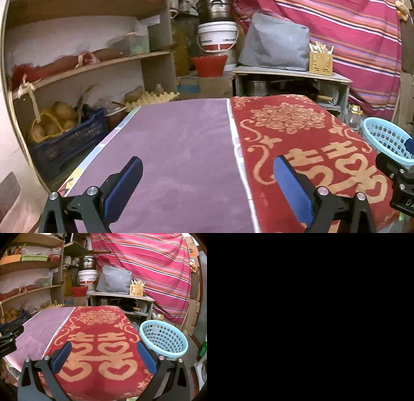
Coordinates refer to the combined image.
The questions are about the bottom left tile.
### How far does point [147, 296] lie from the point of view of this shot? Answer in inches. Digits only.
37.0

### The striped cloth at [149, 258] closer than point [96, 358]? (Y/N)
N

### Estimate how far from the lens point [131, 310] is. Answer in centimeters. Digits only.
89.1

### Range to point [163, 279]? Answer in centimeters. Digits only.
85.9

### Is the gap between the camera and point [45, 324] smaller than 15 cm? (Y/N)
N

